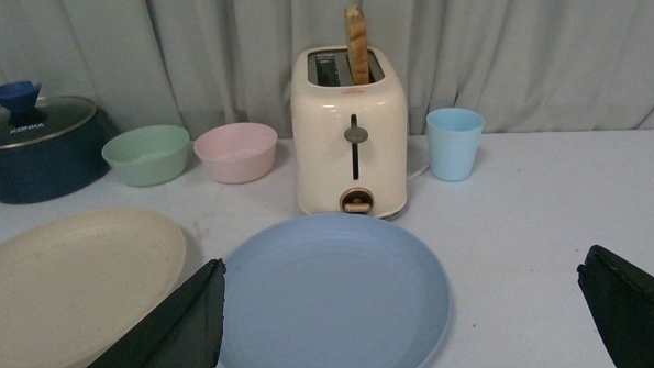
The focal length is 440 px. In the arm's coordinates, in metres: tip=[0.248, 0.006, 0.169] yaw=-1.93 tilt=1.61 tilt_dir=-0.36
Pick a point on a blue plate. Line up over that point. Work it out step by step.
Blue plate: pixel (339, 305)
Spot straight below the gripper: below the picture
Offset right in the picture: about -0.027 m
Offset up in the picture: about 0.230 m
Picture right, in the arm's axes = (cos(yaw), sin(yaw)) = (cos(-1.93), sin(-1.93)) = (-0.352, -0.936)
Picture up, in the arm's axes = (-sin(yaw), cos(yaw)) = (0.936, -0.352)
Move = offset right * picture right + offset up * picture up = -0.027 * (-0.352, -0.936) + 0.230 * (0.936, -0.352) = (0.225, -0.056) m
New position = tip + move = (0.248, 0.006) + (0.225, -0.056) = (0.473, -0.050) m
Distance to move = sqrt(0.225^2 + (-0.056)^2) = 0.232 m
Lined up to begin with (within 0.02 m)? 0.232 >= 0.02, so no
